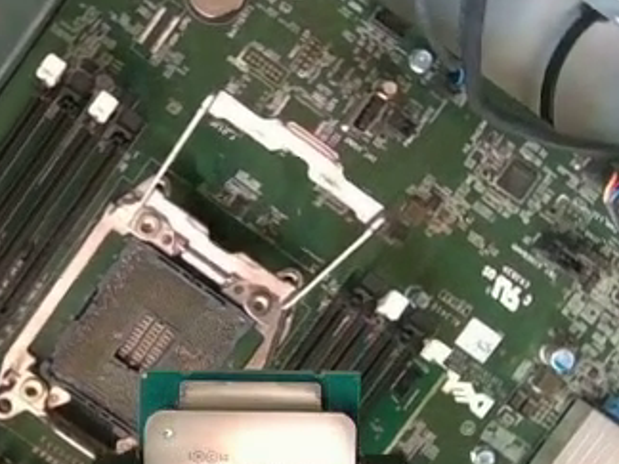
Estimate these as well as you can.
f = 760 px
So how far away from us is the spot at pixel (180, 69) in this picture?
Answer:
25.5 centimetres
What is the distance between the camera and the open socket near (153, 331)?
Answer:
25.9 centimetres
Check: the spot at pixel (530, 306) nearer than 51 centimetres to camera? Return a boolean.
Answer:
true
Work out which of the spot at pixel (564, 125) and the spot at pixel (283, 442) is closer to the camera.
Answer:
the spot at pixel (283, 442)
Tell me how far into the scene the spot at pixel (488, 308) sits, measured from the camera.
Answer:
27.8 centimetres
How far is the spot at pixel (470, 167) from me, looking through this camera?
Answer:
27.3 centimetres
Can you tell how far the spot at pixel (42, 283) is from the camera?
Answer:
25.5 centimetres
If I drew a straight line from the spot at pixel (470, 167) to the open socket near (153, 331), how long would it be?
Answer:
12.4 centimetres
